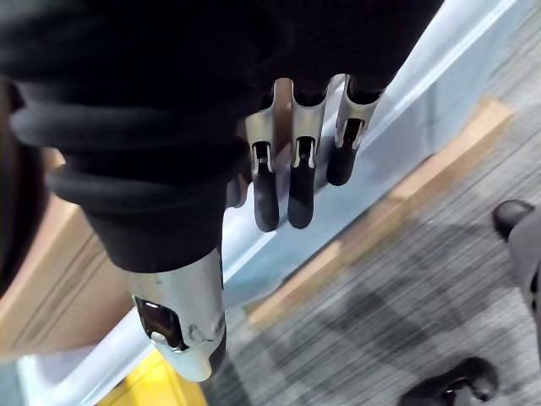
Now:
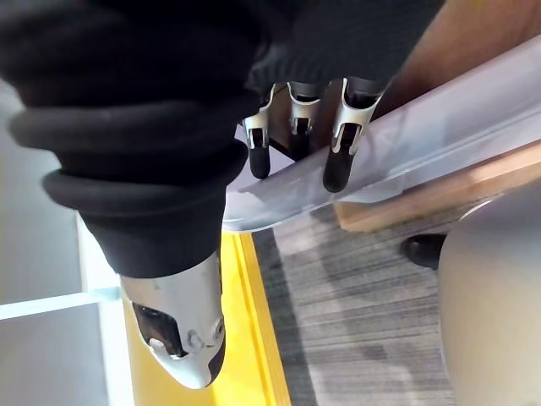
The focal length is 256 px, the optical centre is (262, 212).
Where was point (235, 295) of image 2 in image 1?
out of view
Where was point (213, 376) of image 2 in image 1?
on the gripper
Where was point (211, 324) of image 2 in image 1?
on the gripper
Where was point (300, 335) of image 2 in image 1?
out of view
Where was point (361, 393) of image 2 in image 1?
out of view
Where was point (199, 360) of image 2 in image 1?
on the gripper
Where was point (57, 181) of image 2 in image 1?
on the gripper
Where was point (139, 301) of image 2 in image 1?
on the gripper
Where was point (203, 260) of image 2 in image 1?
on the gripper
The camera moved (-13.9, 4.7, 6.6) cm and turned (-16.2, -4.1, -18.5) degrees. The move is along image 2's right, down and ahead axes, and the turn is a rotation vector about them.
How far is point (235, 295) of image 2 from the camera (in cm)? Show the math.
In image 1: out of view, so can't triangulate
Estimated depth: about 52.3 cm
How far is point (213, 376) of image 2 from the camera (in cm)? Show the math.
In image 1: it moves with the camera, so can't triangulate
Estimated depth: about 8.7 cm
